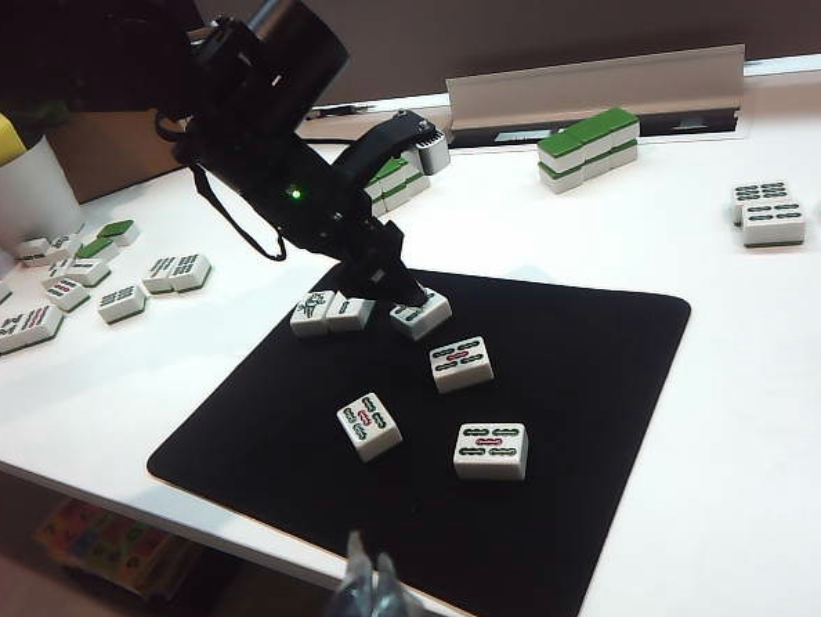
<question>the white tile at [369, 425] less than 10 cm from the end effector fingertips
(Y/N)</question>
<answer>N</answer>
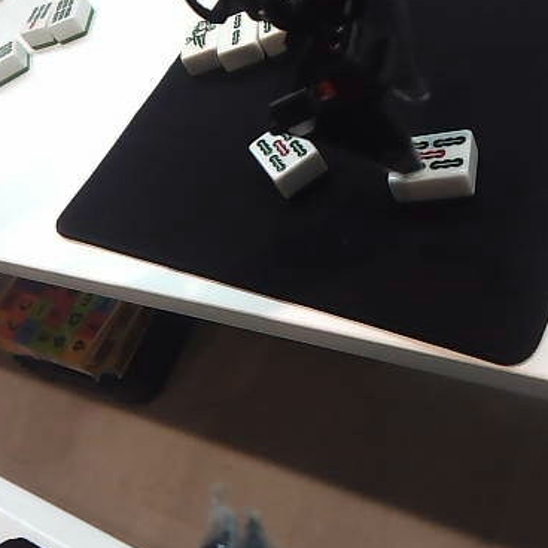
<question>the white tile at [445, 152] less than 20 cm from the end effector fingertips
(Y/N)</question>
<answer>N</answer>
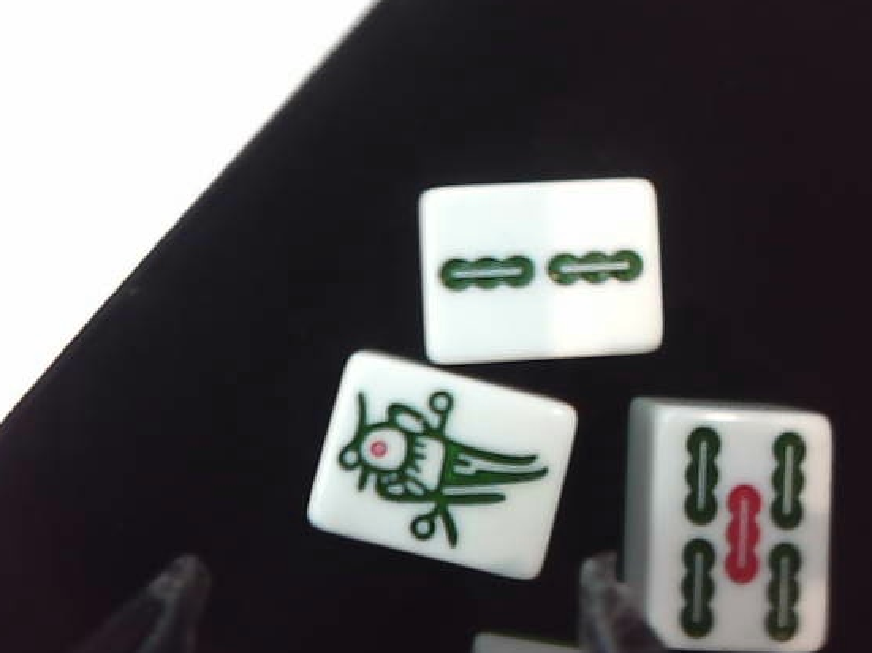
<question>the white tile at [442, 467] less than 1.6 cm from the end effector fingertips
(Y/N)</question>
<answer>N</answer>
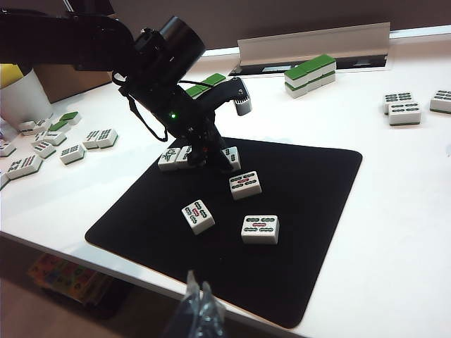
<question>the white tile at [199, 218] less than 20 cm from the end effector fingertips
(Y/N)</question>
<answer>N</answer>
